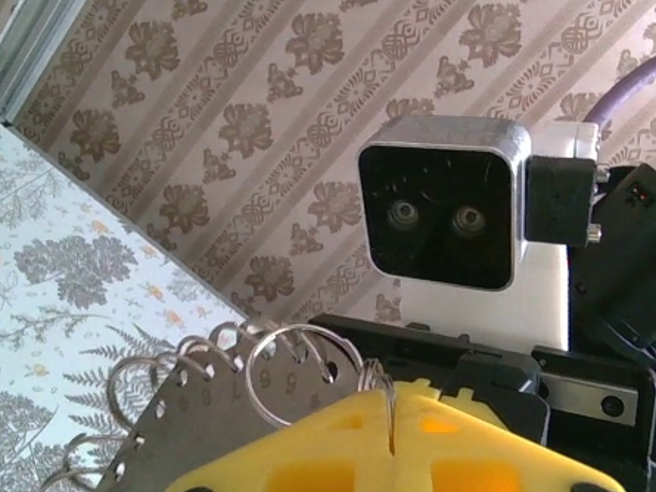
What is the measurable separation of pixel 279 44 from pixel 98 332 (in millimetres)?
356

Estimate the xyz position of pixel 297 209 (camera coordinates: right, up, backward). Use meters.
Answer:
(-0.037, 0.046, -0.720)

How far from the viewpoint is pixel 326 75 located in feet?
2.13

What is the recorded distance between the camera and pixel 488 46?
60.1 cm

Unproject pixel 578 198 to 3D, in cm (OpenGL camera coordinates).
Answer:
(6.3, 1.2, -13.9)

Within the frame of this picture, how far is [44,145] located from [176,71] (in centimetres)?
20.8

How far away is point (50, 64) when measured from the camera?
2.327ft

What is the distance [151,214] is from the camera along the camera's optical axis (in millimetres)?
762

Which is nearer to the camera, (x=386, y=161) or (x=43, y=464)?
(x=386, y=161)

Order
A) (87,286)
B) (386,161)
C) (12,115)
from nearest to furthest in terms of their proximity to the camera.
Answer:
(386,161) < (87,286) < (12,115)

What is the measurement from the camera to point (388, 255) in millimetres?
164

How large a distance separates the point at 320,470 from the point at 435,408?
20mm

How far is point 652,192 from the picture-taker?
0.669ft

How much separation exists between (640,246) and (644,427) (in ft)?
0.25

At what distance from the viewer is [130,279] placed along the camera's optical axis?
625 millimetres

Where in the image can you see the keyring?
[299, 367]

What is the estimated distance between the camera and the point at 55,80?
71.6cm

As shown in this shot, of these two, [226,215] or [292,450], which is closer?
[292,450]
